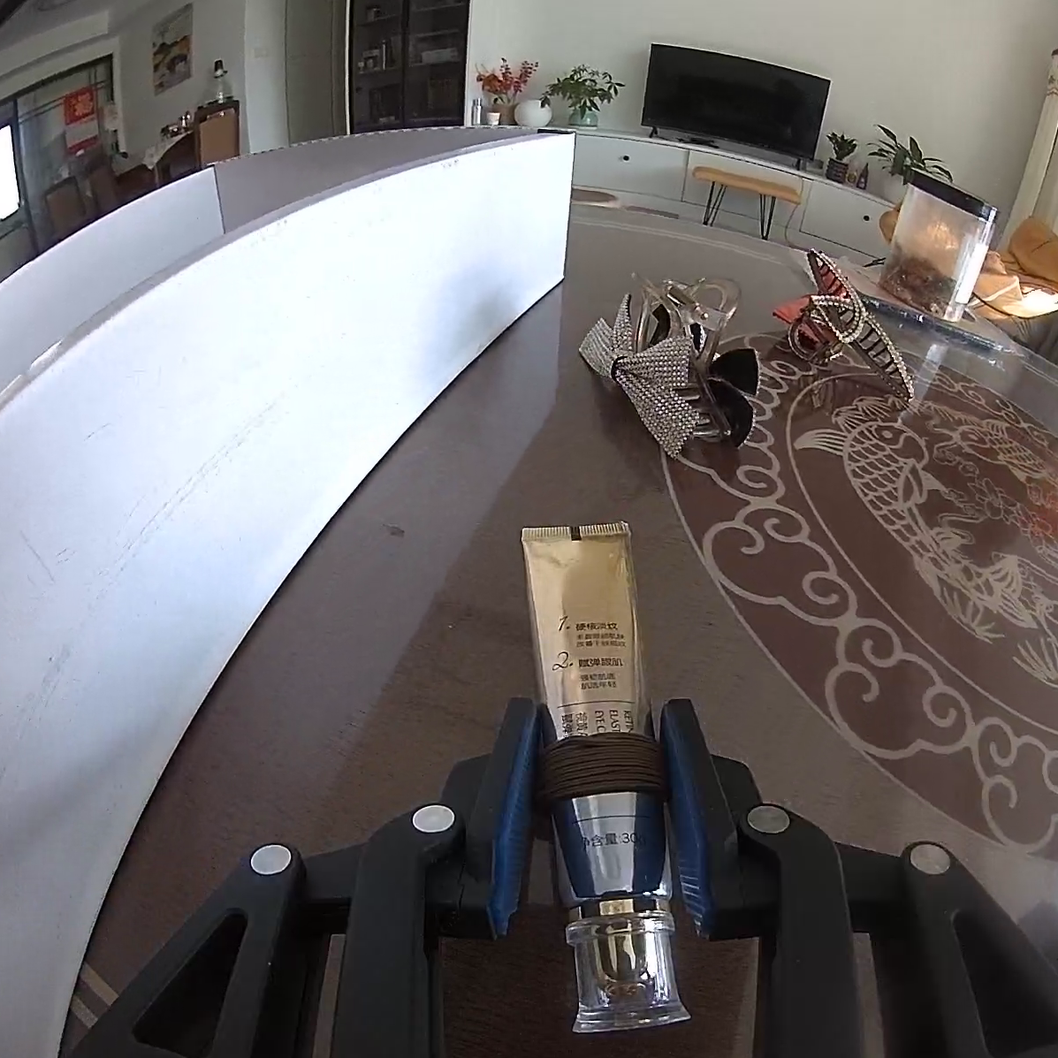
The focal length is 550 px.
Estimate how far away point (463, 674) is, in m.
0.138
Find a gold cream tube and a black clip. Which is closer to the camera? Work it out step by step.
Gold cream tube: at (584, 618), depth ≈ 12.6 cm
Black clip: at (734, 388), depth ≈ 19.3 cm
Comparison: 12.6 < 19.3
Answer: gold cream tube
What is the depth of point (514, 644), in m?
0.145
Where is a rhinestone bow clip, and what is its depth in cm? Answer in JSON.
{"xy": [652, 372], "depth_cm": 19.5}
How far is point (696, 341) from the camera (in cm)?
18.8
